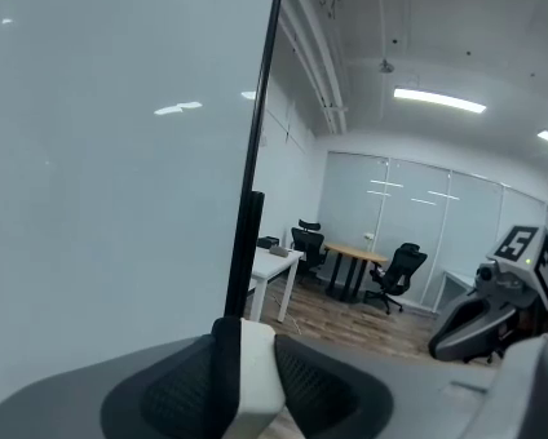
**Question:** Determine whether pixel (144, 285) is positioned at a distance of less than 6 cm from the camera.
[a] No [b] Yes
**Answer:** a

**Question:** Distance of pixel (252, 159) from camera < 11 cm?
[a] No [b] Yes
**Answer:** a

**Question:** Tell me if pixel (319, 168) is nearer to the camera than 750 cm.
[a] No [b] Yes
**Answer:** b

